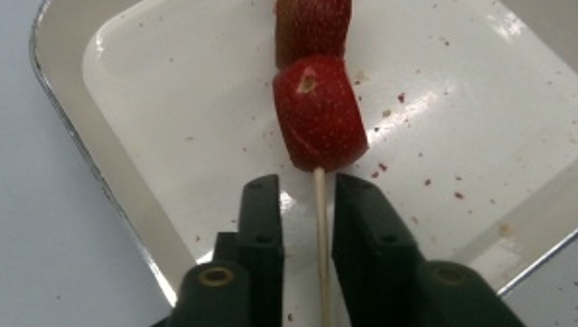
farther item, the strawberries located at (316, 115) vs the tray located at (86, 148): the tray
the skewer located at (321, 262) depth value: 3.9 inches
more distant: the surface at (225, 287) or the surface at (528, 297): the surface at (528, 297)
